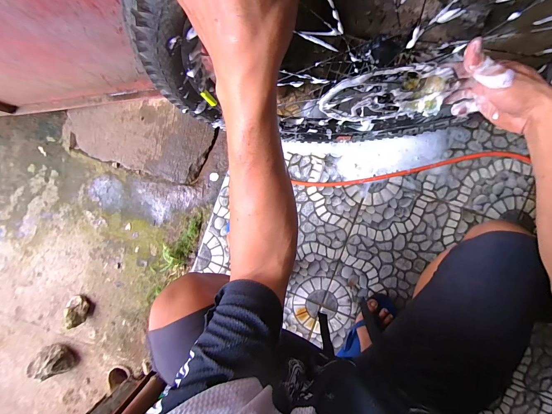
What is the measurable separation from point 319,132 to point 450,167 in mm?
375

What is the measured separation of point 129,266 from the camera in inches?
34.09

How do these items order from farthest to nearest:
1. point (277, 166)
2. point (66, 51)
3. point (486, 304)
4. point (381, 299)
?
point (381, 299) > point (66, 51) > point (486, 304) > point (277, 166)

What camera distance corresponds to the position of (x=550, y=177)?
1.045 feet

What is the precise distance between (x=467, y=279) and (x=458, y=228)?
31.4 centimetres

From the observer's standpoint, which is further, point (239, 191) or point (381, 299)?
point (381, 299)

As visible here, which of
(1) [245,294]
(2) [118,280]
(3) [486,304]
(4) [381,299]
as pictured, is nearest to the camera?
(1) [245,294]

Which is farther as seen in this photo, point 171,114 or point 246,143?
point 171,114

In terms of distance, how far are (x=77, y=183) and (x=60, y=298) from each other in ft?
1.25

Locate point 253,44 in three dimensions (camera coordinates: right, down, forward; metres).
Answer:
(-0.015, -0.110, 0.182)

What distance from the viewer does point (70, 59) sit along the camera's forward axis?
0.60 m

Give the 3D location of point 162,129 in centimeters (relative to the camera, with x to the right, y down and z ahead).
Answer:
(-35.0, -23.9, 83.1)

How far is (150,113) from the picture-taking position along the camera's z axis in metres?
0.83

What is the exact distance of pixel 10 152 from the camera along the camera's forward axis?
2.883 feet

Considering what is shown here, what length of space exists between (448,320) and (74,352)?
1.09 meters

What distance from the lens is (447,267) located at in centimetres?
51.0

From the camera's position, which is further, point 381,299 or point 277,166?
point 381,299

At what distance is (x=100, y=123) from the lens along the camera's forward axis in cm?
83.6

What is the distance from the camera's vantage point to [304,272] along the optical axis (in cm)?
78.5

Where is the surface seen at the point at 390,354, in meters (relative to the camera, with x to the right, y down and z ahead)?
(0.210, 0.270, 0.493)

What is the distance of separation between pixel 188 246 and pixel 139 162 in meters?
0.31

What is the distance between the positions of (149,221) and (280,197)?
71.2 centimetres

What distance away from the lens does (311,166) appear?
2.549 feet
